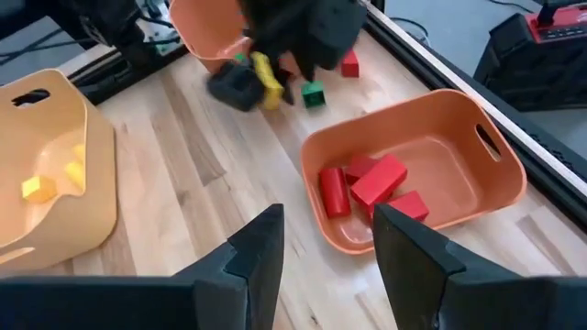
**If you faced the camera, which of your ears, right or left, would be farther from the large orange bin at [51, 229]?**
Left

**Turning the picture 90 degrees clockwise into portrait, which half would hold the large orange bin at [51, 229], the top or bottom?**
Top

